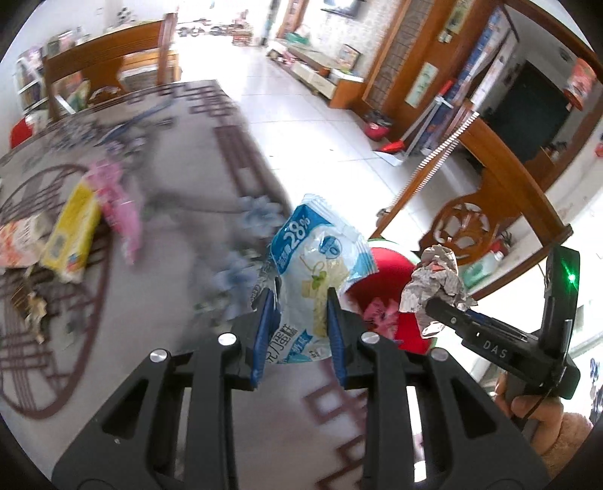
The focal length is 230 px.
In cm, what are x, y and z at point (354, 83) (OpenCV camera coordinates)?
(57.4, -161.6, 202.4)

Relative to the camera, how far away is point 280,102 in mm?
2010

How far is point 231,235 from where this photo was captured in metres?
0.262

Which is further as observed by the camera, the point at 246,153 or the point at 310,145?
the point at 310,145

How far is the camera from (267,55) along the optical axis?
9.629ft

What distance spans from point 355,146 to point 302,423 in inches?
78.94

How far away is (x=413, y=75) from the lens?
1587 millimetres

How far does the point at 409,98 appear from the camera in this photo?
67.81 inches

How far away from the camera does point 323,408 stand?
18.1cm

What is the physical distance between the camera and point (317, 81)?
7.243ft

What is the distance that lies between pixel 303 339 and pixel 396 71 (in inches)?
96.01

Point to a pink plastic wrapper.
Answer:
(119, 204)

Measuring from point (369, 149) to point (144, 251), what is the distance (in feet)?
6.634

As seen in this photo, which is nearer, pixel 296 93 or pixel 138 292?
pixel 138 292

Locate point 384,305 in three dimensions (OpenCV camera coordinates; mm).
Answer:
(182, 149, 466)

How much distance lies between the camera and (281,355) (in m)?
0.125

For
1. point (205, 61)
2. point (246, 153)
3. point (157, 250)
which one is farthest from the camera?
point (205, 61)

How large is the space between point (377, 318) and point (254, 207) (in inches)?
13.11

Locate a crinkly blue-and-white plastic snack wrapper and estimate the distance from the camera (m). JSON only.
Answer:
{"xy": [317, 264], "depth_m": 0.119}

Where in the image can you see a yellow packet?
(72, 234)
